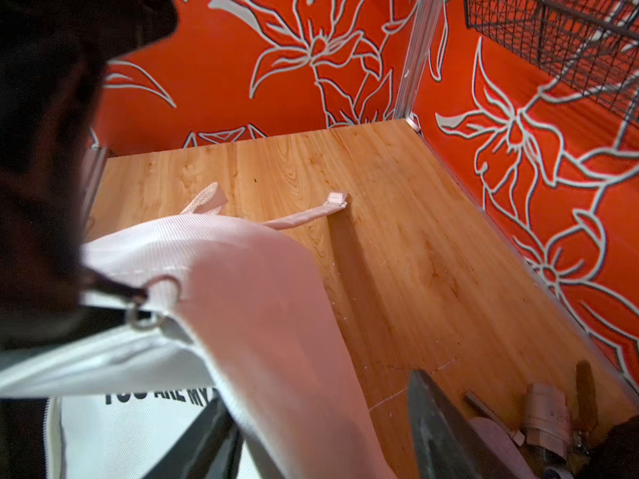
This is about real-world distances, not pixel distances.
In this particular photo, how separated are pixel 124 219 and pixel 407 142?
0.61 m

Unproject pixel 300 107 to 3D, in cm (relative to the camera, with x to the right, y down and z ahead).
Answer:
(-4.6, -30.9, 66.3)

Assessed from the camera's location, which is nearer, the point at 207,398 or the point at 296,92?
the point at 207,398

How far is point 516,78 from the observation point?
425 mm

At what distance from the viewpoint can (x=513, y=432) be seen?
301mm

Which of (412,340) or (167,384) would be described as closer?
(167,384)

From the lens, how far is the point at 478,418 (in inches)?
11.77

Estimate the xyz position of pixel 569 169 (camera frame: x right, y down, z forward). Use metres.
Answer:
(0.366, -0.097, 0.379)

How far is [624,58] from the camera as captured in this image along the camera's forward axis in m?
0.30

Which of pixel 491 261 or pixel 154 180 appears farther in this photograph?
pixel 154 180

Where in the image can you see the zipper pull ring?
(154, 304)

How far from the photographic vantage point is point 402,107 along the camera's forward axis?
2.338ft

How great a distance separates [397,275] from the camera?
0.43m

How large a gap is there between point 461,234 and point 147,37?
509mm

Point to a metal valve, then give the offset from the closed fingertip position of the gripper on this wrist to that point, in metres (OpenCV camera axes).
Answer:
(545,408), offset (0.247, 0.126, 0.196)

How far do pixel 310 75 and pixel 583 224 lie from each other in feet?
1.89

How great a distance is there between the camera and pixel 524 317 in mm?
393

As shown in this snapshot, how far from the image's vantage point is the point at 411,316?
15.43 inches

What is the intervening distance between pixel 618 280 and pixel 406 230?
0.29 m
